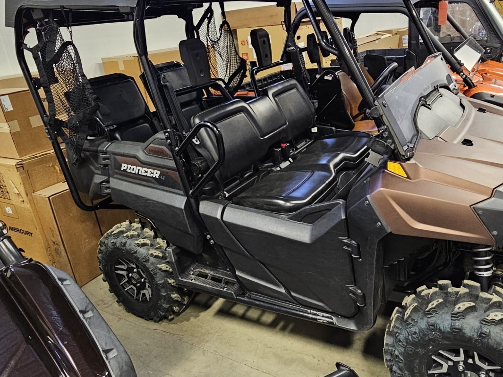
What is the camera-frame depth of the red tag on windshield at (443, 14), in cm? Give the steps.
Opposite edges: (443, 0), (441, 25)
Physical span parallel to the image plane: about 19.7 cm
Span in the image = sqrt((443 - 441)^2 + (25 - 0)^2) = 25 px
Focal length: about 400 px
Distance = focal length * physical span / span in the image = 400 * 19.7 / 25 = 315.2 cm
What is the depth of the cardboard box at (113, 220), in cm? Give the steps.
Opposite edges: (99, 227), (133, 211)
Physical span parallel to the image plane: about 30.2 cm
Span in the image = sqrt((133 - 99)^2 + (227 - 211)^2) = 38 px
Distance = focal length * physical span / span in the image = 400 * 30.2 / 38 = 317.9 cm
